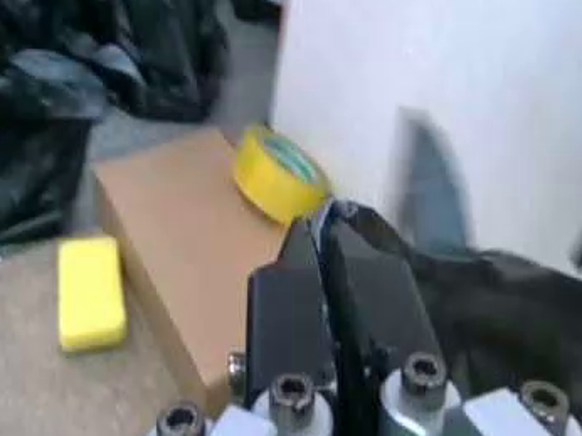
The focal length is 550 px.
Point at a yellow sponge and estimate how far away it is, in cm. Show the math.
Position in the image: (93, 293)
Endpoints: (57, 294), (124, 291)
Size in pixels = √((124 − 57)² + (294 − 291)²) = 67 px
Real size ≈ 6.8 cm
Distance = focal length × real size / size in pixels = 550 × 6.8 / 67 = 55.8 cm
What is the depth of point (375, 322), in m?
0.103
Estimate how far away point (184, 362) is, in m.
0.527
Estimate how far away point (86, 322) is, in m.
0.543
